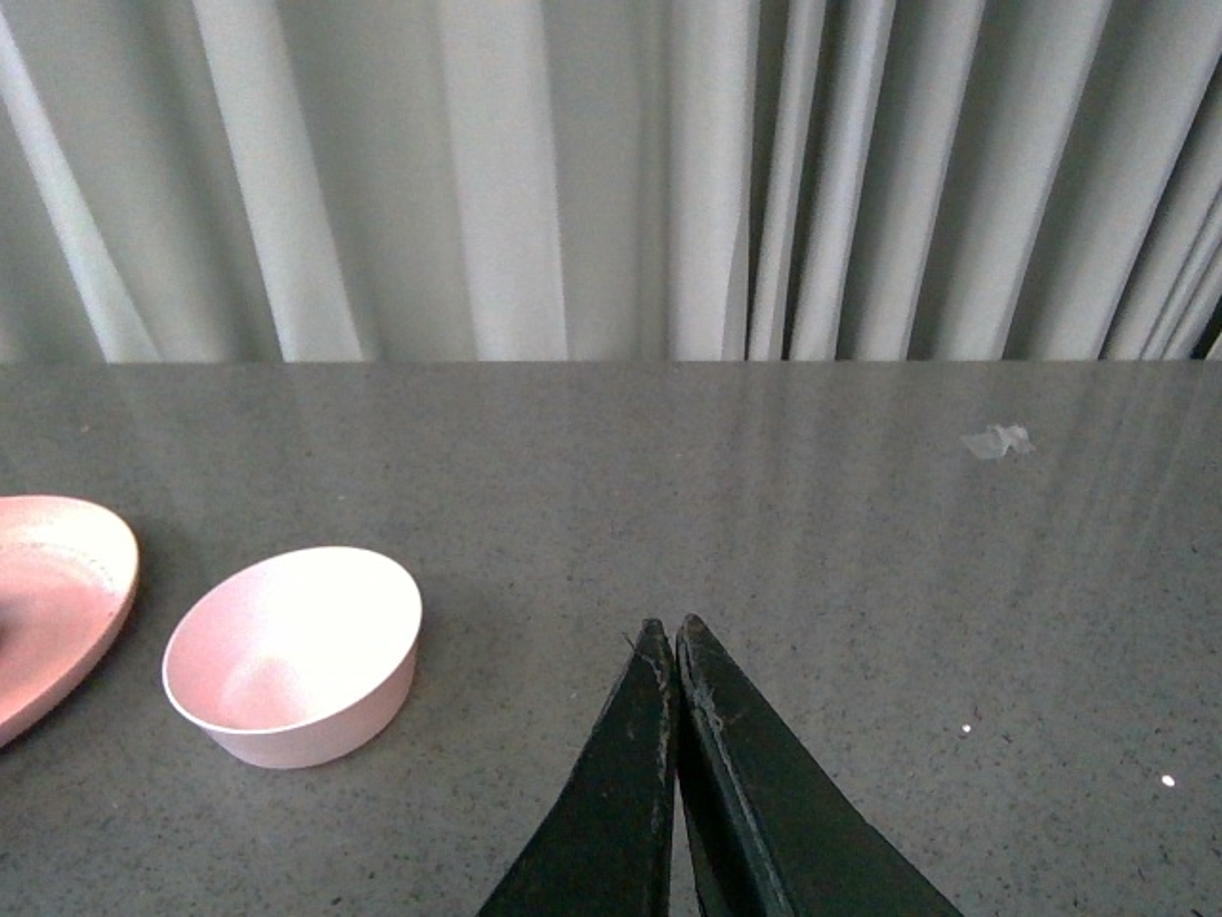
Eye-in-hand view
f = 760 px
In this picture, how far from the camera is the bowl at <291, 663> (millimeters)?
I'd say 398mm.

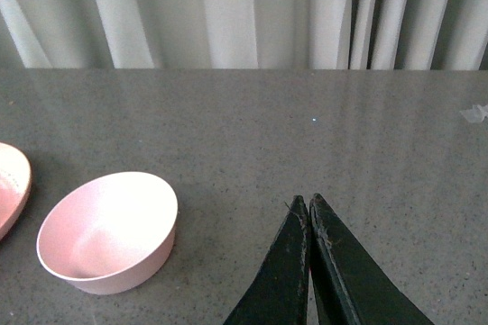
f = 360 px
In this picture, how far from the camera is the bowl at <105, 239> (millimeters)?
I'd say 351mm.

